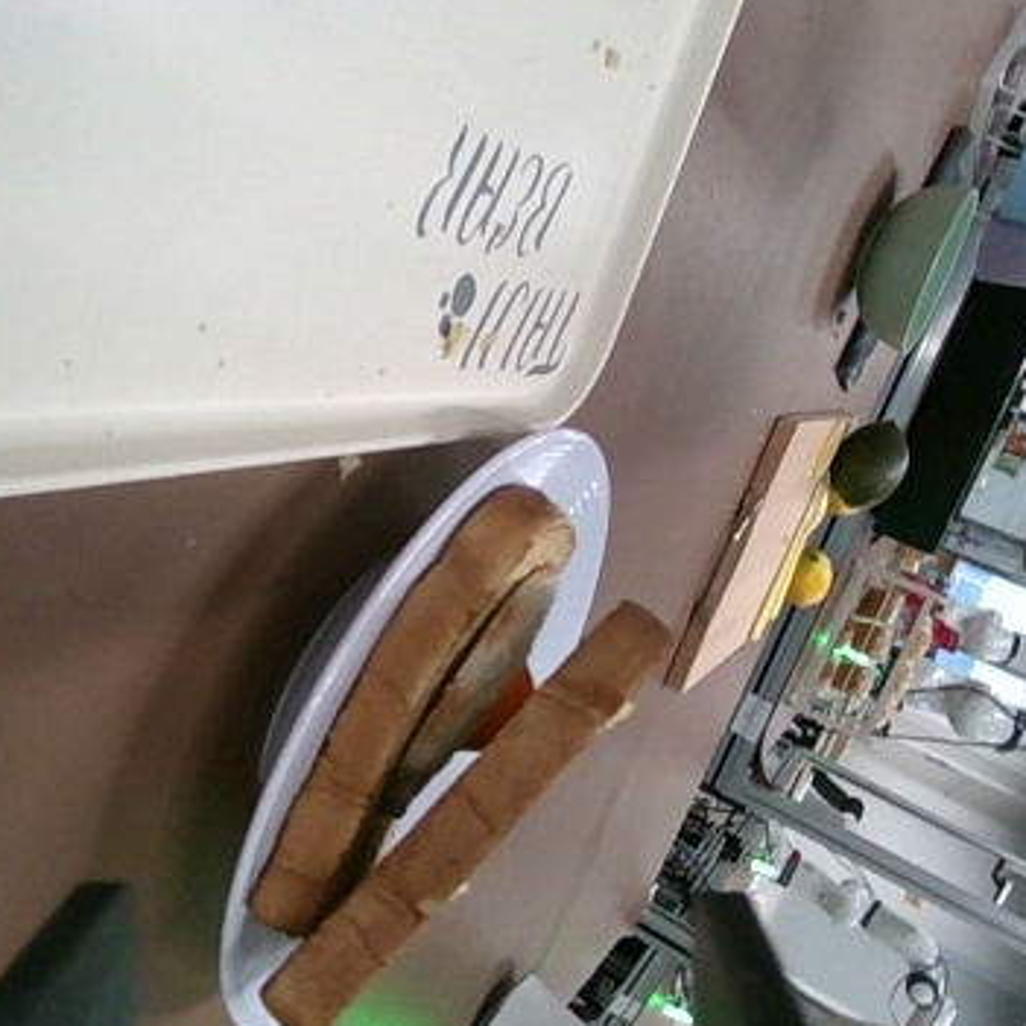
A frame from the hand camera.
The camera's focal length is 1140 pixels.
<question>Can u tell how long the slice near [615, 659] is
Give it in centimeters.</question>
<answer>That's around 13.8 cm.</answer>
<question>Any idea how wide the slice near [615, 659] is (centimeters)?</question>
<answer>Roughly 1.7 cm.</answer>
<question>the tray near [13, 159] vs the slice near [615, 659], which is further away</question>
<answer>Probably the slice.</answer>
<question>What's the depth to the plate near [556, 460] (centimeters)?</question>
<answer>Roughly 35.9 cm.</answer>
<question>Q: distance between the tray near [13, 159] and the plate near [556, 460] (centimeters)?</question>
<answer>About 21.0 cm.</answer>
